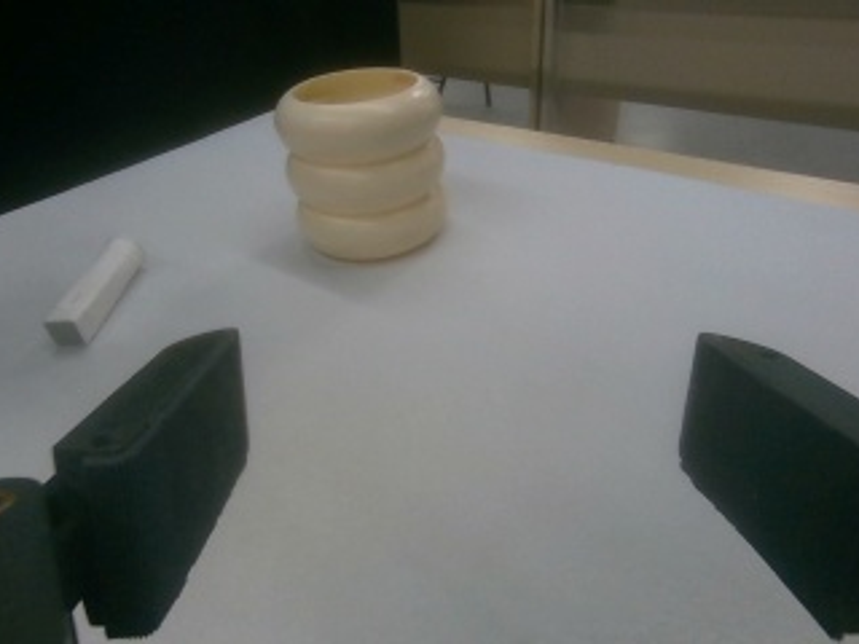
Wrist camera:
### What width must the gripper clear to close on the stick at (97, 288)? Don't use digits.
twenty-four millimetres

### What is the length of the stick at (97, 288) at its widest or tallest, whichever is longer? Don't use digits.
eighty-two millimetres

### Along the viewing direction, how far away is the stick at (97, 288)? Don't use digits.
three hundred forty-six millimetres

